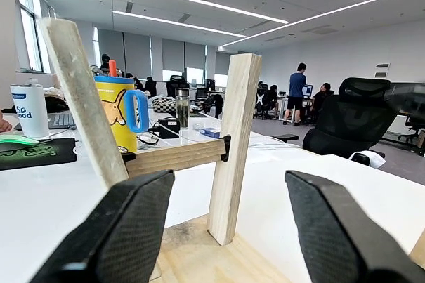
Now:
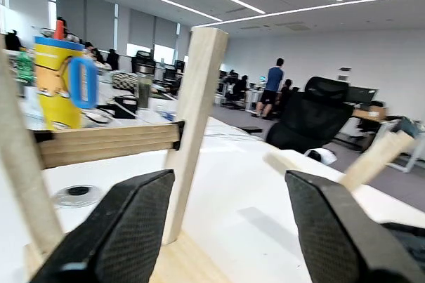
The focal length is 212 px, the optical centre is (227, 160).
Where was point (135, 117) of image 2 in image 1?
[179, 136]
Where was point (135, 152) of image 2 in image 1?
[192, 165]
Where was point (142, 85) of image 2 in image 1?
[180, 106]
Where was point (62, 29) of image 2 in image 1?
[118, 67]
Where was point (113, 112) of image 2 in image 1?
[158, 134]
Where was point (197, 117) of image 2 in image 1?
[240, 131]
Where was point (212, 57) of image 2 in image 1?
[249, 77]
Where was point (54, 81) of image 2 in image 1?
[112, 112]
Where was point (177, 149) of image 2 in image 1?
[225, 160]
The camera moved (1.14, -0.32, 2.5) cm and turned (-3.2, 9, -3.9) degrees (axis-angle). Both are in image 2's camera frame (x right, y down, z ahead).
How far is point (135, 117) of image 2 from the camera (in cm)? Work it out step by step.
Match in image 1: (179, 136)
Lens distortion: small
Without the rotation = (179, 136) rotated by (3.2, -9, 3.9) degrees = (144, 118)
Parallax in x = 144 - 135 = 9 px, too small to triangulate
Depth by eye ≈ 77.5 cm
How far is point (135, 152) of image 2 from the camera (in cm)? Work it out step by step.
Match in image 1: (192, 165)
Lens distortion: small
Without the rotation = (192, 165) rotated by (3.2, -9, 3.9) degrees = (157, 149)
Parallax in x = 157 - 135 = 22 px
Pixels from centre = 157 - 227 = -70 px
Depth = (focal length · move right - pixels from centre · move ahead) / parallax = (212 · 1.14 - (-70) · 2.5) / 22 = (241.68 - (-175)) / 22 = 416.68 / 22 = 18.9 cm
